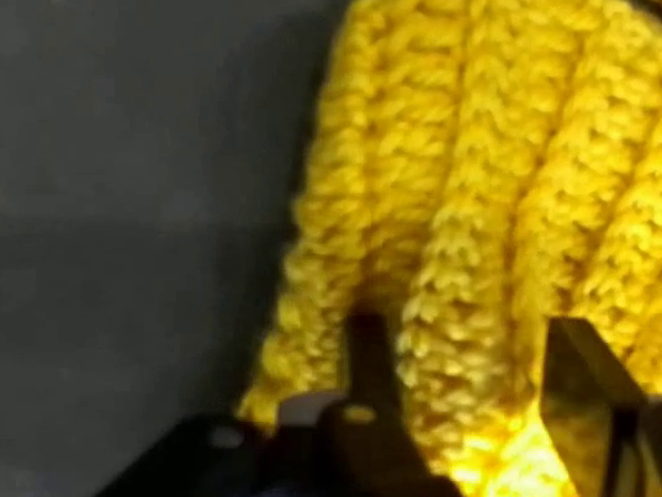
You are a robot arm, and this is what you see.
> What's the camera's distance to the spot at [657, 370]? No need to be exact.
about 0.18 metres
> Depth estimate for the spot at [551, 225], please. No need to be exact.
about 0.17 metres
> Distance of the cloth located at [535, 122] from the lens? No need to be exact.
about 0.17 metres
